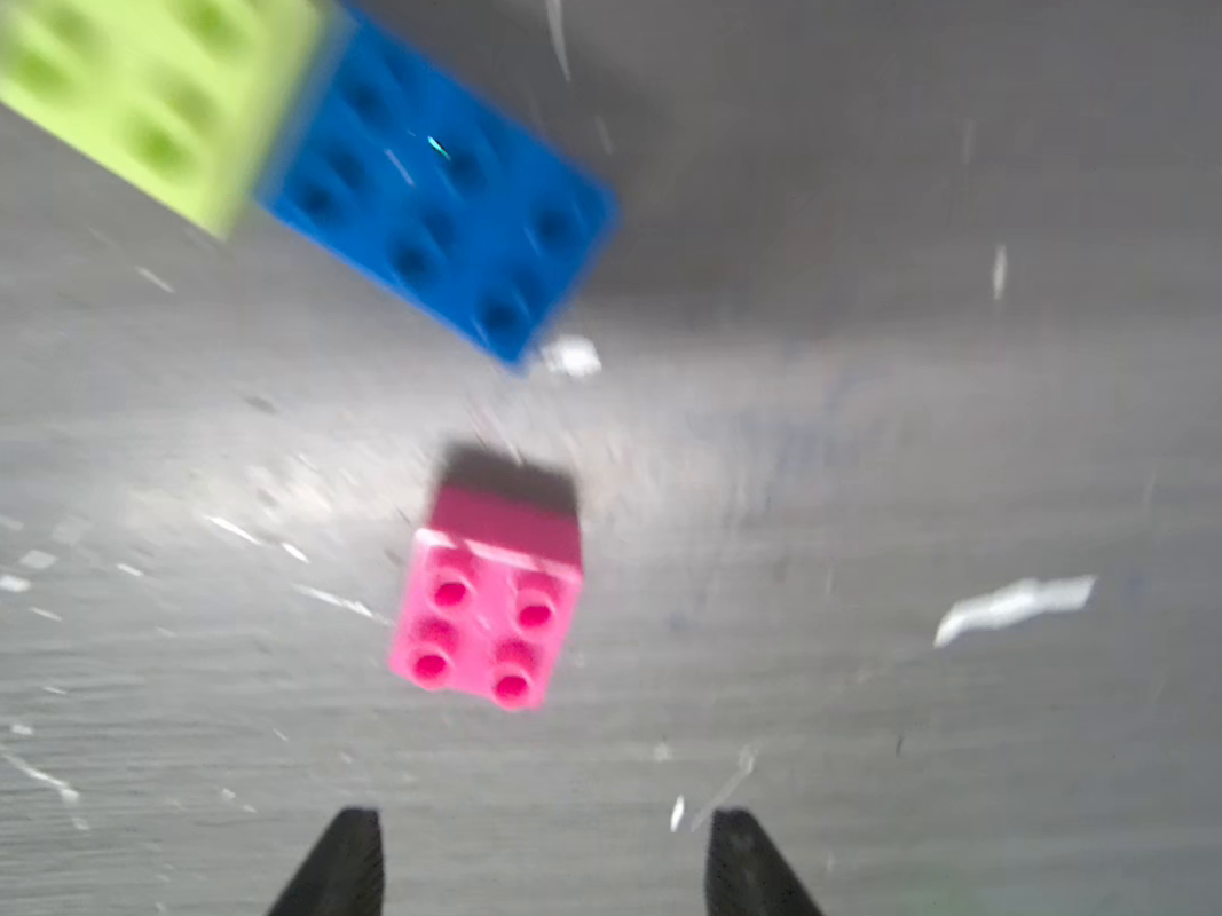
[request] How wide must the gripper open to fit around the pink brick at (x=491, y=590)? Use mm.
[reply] About 31 millimetres.
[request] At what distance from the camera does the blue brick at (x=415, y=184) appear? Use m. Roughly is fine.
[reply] About 0.12 metres.
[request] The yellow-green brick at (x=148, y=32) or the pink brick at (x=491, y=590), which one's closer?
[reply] The yellow-green brick.
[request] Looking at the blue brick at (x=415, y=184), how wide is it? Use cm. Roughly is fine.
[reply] About 3 centimetres.
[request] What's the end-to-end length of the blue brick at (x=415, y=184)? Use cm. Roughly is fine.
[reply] About 5 centimetres.
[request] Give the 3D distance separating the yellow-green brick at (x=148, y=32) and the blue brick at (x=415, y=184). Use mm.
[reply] About 38 millimetres.
